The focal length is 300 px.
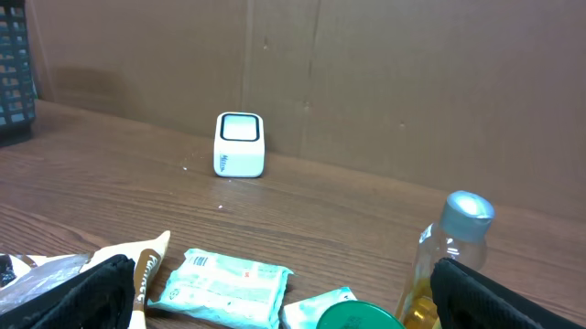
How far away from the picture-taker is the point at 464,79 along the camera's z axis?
0.504 metres

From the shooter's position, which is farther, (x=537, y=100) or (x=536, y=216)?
(x=536, y=216)

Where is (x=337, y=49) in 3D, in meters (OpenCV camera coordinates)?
(0.088, -0.213, 0.555)

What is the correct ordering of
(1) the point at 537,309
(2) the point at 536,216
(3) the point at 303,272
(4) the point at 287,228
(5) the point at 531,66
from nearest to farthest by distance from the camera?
(1) the point at 537,309, (3) the point at 303,272, (4) the point at 287,228, (5) the point at 531,66, (2) the point at 536,216

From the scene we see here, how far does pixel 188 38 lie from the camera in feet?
2.132

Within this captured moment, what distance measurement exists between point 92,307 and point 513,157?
63.2cm

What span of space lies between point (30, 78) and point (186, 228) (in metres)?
0.456

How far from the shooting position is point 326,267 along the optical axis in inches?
14.28

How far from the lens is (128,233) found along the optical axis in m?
0.379

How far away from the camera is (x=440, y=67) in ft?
1.671

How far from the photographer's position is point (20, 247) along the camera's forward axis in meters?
0.338

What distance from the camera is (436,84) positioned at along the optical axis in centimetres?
52.1

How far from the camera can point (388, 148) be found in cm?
58.9

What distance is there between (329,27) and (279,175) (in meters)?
0.291

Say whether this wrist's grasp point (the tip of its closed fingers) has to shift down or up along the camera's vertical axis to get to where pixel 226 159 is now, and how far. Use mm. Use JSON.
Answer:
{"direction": "up", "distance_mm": 41}

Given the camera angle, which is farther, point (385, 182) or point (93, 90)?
point (93, 90)

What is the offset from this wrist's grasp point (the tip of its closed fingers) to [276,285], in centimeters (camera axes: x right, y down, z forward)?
(-1.3, 8.6, 19.7)

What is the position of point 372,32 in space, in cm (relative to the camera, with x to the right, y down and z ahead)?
(14.6, -23.3, 52.6)

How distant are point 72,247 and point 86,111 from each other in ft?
1.883

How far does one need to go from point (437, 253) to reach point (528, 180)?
44.4cm

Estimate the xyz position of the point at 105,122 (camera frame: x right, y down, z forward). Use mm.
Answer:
(-458, -100, 732)

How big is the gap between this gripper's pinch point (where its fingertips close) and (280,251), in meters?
0.296

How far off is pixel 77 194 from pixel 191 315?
303 mm

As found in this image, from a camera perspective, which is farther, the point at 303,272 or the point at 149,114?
the point at 149,114

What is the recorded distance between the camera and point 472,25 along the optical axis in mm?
474

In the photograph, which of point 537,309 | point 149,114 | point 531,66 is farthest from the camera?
point 149,114

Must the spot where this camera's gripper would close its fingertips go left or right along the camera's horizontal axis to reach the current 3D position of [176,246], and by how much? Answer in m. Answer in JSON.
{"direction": "left", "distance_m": 0.141}
